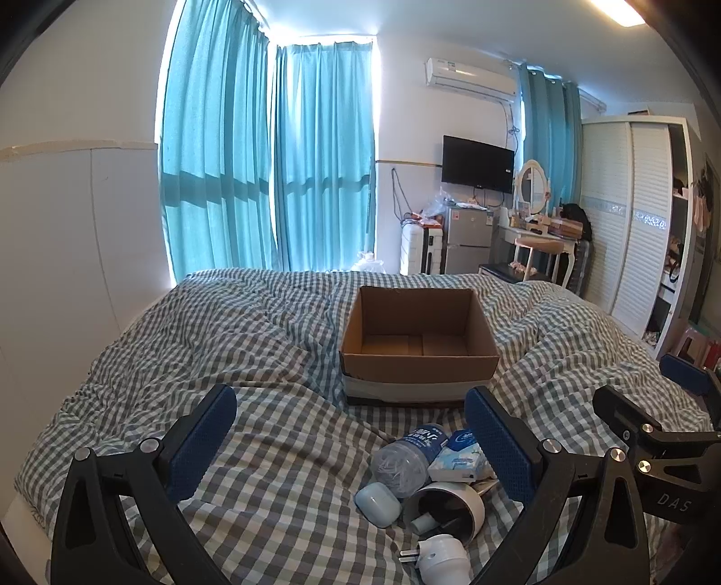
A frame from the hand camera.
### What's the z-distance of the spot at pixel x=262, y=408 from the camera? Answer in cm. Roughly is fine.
Estimated at 29cm.

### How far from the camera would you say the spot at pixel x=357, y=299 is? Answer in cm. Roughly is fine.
Somewhere near 49cm.

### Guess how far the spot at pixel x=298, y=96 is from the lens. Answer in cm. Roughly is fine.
I'd say 195cm.

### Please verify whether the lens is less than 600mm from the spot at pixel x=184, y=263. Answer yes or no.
No.

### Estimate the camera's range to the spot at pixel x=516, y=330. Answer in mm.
514mm from the camera.

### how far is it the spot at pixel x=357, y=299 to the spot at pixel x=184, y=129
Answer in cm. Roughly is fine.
That's roughly 119cm.

